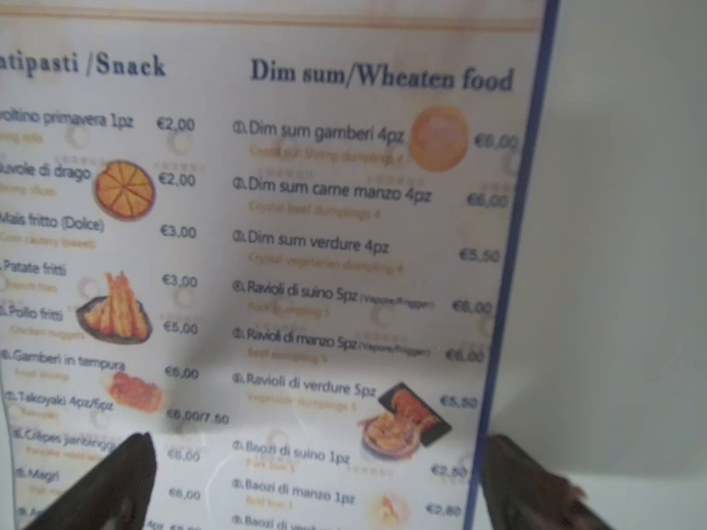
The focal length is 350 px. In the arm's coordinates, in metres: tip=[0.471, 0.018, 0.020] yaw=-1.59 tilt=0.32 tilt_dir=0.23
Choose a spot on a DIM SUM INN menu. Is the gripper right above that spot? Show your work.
DIM SUM INN menu: pixel (254, 112)
Spot straight below the gripper: (324, 450)
Error right in the image ~ -0.017 m
Error up in the image ~ 0.082 m
Image right, in the arm's axes = (cos(yaw), sin(yaw)) = (cos(-1.59), sin(-1.59)) = (-0.019, -1.000)
Image up, in the arm's axes = (-sin(yaw), cos(yaw)) = (1.000, -0.019)
Move = error right * image right + error up * image up = -0.017 * (-0.019, -1.000) + 0.082 * (1.000, -0.019) = (0.082, 0.015) m
Goal = tip + move = (0.471, 0.018) + (0.082, 0.015) = (0.553, 0.033) m
Distance to move = sqrt(0.082**2 + 0.015**2) = 0.083 m
Lined up (within 0.02 m)? 0.083 >= 0.02, so no
